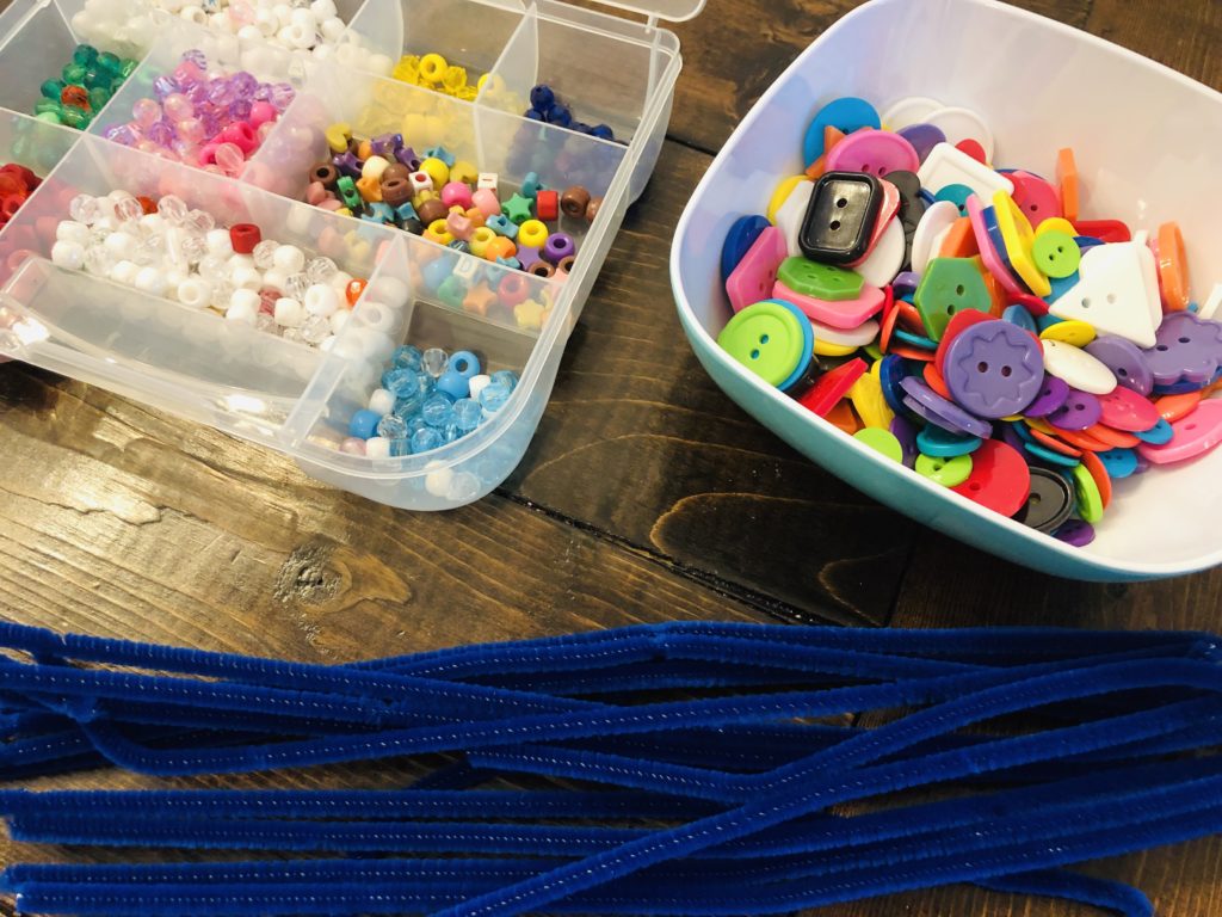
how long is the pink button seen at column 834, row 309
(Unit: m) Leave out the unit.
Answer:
0.030
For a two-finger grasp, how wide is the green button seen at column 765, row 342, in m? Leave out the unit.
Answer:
0.020
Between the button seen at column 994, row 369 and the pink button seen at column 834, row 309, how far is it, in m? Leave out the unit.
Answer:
0.044
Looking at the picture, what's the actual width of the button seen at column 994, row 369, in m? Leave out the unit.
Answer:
0.024
